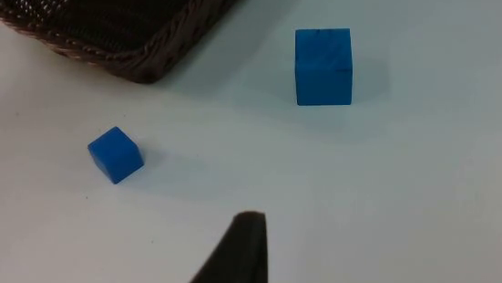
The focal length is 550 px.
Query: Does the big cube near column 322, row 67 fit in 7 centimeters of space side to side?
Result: Yep
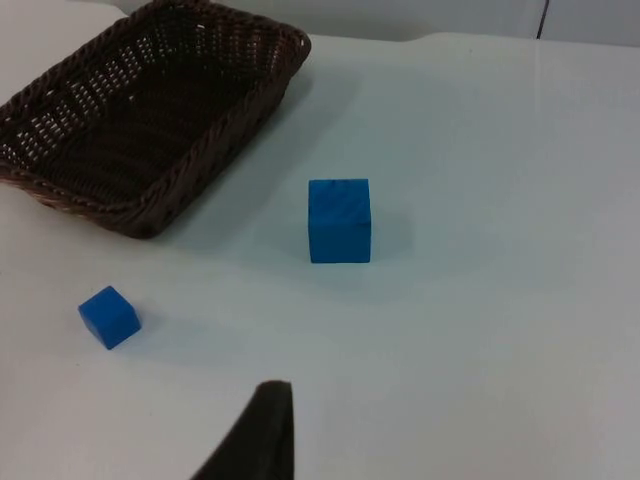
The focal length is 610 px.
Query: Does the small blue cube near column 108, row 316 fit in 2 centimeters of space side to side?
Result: Nope
